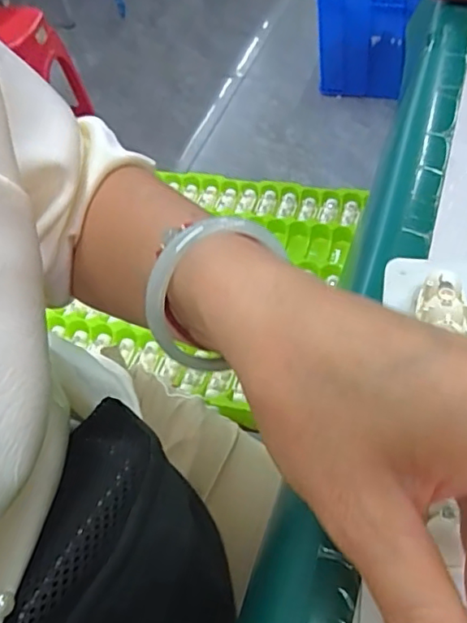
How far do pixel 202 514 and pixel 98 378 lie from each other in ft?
0.387

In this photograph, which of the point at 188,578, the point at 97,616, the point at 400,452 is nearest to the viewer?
the point at 400,452

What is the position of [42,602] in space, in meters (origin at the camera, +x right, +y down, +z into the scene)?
(-0.078, 0.123, 0.240)

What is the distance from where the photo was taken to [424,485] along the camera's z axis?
0.123 meters

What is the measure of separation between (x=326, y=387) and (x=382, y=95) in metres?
2.198

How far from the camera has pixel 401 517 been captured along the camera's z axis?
12.3 centimetres

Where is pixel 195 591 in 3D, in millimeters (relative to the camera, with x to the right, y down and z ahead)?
(-20, 160, 314)

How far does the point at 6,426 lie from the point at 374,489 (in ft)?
0.548

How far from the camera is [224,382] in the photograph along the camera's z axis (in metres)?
0.631

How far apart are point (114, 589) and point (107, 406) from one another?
0.364 ft

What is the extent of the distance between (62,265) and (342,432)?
19.3cm

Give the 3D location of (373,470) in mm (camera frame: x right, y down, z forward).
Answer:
(33, 37, 124)

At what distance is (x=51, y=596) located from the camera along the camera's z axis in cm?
24.3

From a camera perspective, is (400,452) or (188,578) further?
(188,578)

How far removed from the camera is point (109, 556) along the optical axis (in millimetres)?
259

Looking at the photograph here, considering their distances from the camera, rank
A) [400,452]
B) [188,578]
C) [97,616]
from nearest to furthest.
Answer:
1. [400,452]
2. [97,616]
3. [188,578]

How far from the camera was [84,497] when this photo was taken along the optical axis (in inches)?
11.05

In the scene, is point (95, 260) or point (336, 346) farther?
point (95, 260)

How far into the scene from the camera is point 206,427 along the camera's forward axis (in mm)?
424

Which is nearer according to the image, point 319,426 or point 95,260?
point 319,426

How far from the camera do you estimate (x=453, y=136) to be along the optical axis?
1.247 ft

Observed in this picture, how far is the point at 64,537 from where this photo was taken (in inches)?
10.37

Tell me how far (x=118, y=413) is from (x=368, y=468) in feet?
0.775
